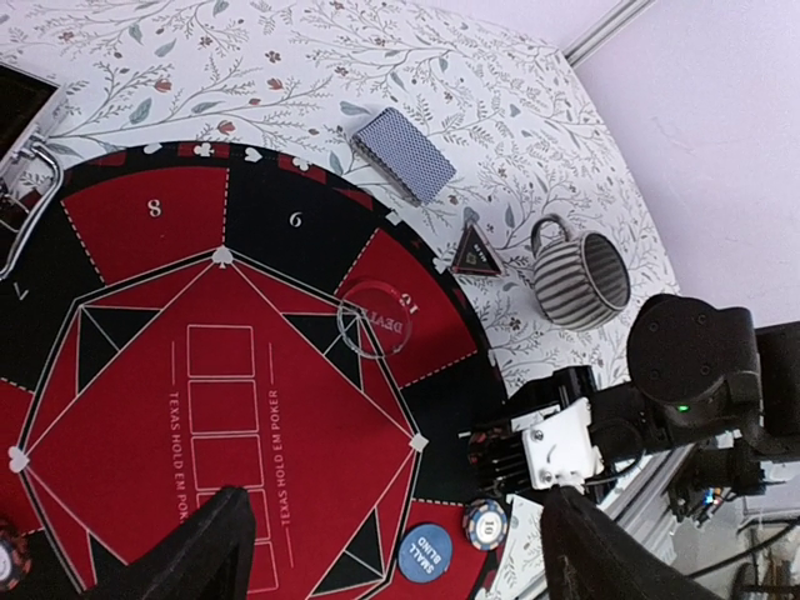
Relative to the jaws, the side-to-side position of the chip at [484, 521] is 0.070 meters right.
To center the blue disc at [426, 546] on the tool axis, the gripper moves 0.023 meters right and 0.211 meters down.
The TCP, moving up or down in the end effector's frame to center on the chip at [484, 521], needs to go 0.210 meters down.
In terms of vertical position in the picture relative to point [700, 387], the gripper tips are further down.
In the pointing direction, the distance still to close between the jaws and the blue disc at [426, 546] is 0.114 meters.
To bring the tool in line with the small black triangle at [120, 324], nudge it left.
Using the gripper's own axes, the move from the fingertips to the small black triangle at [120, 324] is 0.182 meters left, 0.033 meters down and 0.145 meters forward.
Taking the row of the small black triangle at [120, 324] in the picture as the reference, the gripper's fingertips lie below it.
